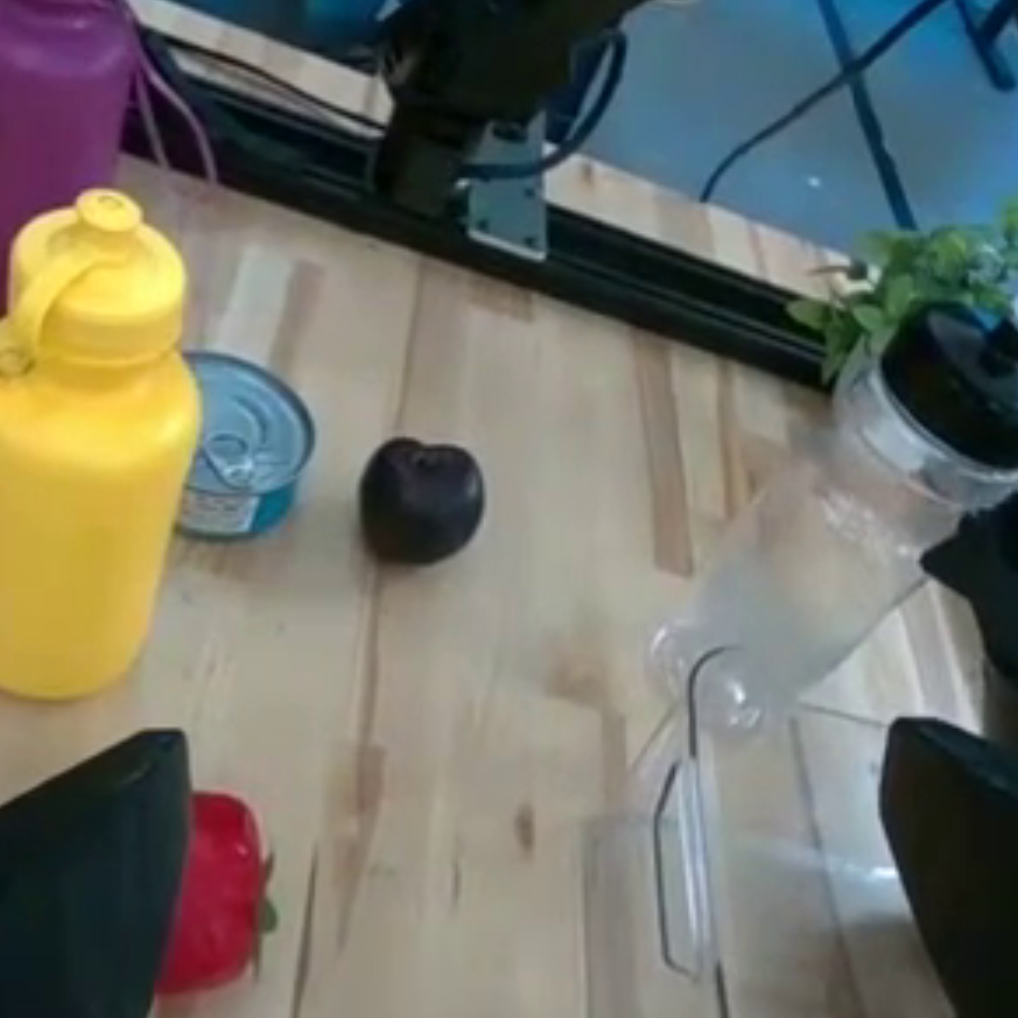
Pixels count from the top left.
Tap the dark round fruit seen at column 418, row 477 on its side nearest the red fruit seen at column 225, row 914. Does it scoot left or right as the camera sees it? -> right
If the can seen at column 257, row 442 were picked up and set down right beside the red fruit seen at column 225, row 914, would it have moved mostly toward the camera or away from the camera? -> toward the camera
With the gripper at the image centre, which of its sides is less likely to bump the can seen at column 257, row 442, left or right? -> right
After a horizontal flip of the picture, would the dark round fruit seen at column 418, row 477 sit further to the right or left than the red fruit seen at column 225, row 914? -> left
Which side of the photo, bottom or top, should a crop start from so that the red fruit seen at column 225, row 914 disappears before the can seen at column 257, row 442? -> bottom
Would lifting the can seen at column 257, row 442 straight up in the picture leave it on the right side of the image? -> no
